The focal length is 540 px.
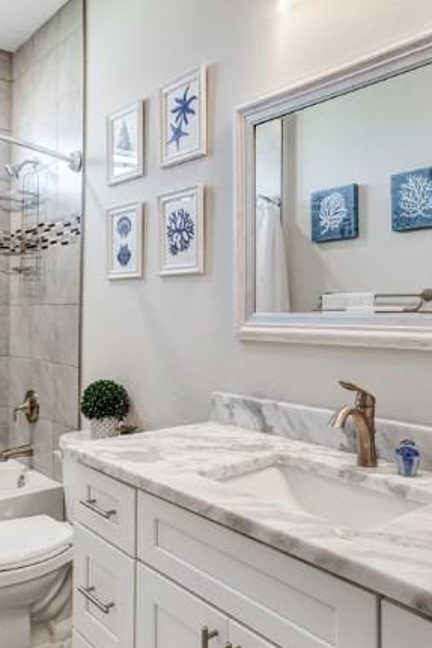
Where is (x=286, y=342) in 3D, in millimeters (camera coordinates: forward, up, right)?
(1509, -48, 194)

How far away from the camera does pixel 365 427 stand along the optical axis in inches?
47.8

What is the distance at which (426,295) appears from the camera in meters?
1.23

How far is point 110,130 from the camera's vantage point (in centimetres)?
222

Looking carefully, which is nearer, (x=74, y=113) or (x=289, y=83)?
(x=289, y=83)

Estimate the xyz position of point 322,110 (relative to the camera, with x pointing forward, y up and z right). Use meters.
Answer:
(1.43, 0.57, 0.28)

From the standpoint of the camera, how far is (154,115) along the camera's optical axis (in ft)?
6.52

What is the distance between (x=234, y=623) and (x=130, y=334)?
1.32 meters

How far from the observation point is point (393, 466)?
1231 mm

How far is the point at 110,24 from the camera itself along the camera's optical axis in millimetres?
2245

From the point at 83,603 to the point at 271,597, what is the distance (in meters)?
0.71

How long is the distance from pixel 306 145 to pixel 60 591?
185 cm

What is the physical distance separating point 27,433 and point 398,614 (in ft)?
8.26

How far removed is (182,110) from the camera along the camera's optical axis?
1.83 meters

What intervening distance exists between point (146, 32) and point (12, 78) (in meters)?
1.40

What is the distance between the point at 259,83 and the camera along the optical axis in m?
1.59

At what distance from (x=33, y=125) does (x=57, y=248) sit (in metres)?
0.76

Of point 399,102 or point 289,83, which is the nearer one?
point 399,102

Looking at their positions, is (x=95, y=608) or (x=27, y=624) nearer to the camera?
(x=95, y=608)

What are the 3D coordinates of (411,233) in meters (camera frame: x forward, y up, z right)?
(1.25, 0.21, 0.44)

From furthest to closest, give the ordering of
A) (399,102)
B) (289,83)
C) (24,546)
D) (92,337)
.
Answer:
(92,337) → (24,546) → (289,83) → (399,102)

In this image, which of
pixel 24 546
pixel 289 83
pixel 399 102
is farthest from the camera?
pixel 24 546

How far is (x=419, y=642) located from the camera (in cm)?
68
